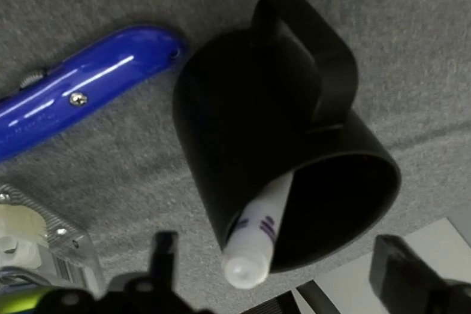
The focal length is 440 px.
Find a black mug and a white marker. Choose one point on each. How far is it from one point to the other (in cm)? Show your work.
Black mug: at (267, 123), depth: about 18.5 cm
White marker: at (248, 251), depth: about 15.1 cm
Gap across the image: about 5.2 cm
Depth gap = 18.5 - 15.1 = 3.4 cm
Straight-line distance = sqrt(gap across the image^2 + depth gap^2) = sqrt(5.2^2 + 3.4^2) = 6.2 cm
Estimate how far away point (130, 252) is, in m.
0.374
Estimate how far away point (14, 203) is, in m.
0.284
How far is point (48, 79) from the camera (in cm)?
21.7
